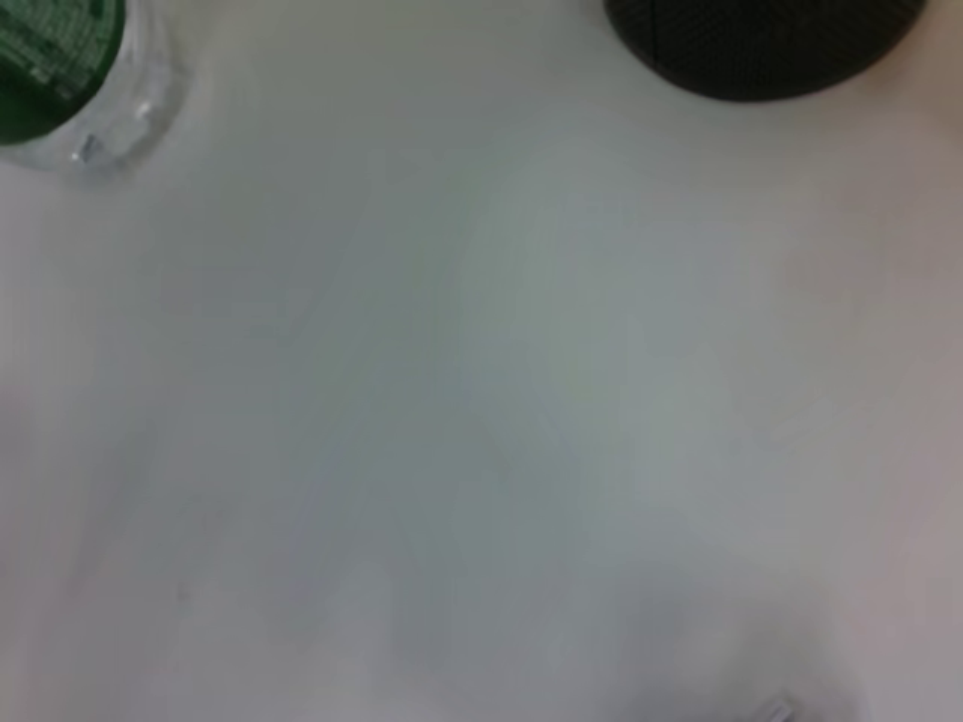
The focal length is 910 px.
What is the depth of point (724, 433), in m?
0.203
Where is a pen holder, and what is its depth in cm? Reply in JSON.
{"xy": [768, 38], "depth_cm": 18.8}
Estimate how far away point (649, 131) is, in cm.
21.9
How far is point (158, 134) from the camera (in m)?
0.248
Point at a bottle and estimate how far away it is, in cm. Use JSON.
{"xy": [60, 66], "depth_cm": 21.1}
